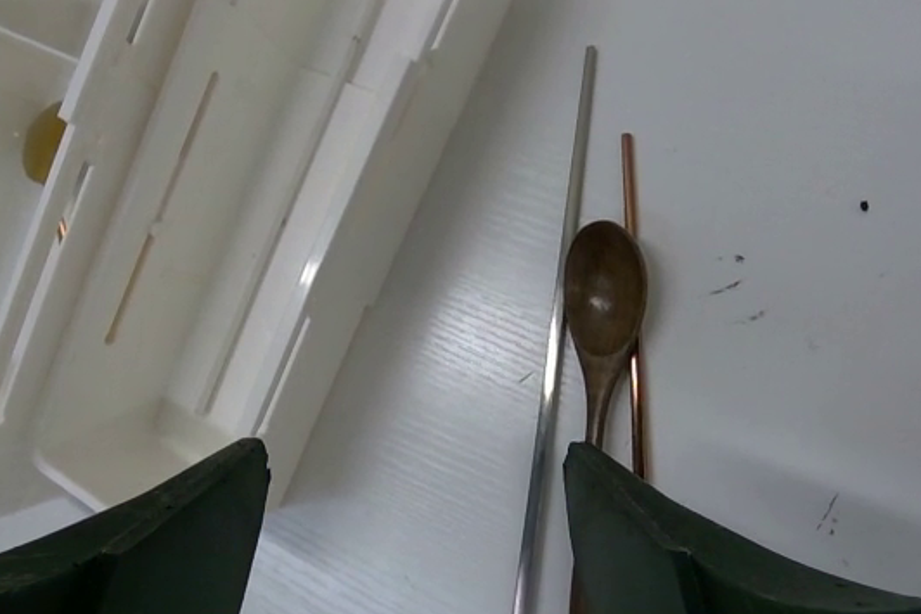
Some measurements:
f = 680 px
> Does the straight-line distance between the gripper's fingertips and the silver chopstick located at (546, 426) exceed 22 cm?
No
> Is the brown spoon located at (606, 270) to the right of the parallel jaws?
Yes
